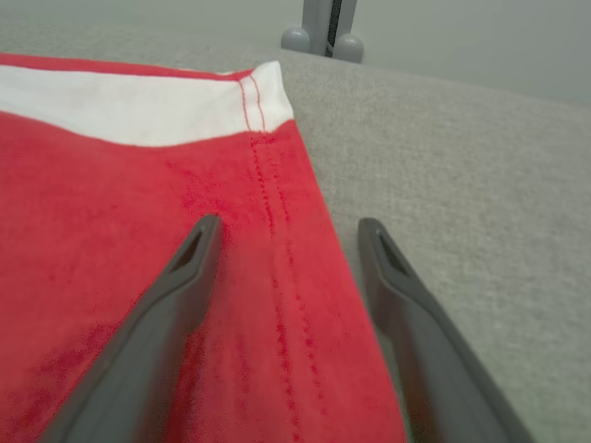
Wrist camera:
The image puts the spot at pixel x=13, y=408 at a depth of 73 mm.
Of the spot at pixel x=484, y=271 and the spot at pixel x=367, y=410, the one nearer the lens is the spot at pixel x=367, y=410.
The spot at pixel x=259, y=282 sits 95 mm from the camera.
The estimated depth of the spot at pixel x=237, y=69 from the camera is 176 mm.
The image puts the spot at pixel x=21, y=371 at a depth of 77 mm.
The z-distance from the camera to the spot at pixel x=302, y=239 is 103 mm.
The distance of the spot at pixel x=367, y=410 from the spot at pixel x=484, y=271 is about 57 mm.
